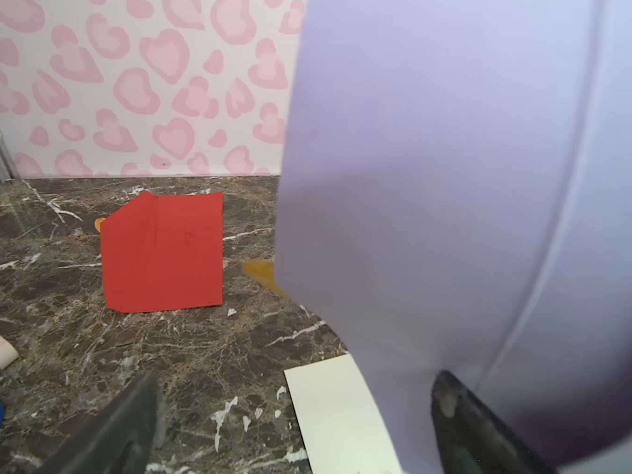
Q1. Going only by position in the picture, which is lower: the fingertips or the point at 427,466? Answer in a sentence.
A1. The point at 427,466 is lower in the picture.

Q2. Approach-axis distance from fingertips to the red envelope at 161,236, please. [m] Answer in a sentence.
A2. Measured along the approach axis, the fingertips are short of the red envelope at 161,236 by 0.320 meters.

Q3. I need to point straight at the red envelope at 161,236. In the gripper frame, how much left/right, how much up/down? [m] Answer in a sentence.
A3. In gripper coordinates, pointing the fingers straight at the red envelope at 161,236 calls for a shift of 0.186 meters left and 0.143 meters down.

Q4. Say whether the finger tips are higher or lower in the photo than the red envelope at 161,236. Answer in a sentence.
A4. In the photo, the finger tips appear lower than the red envelope at 161,236.

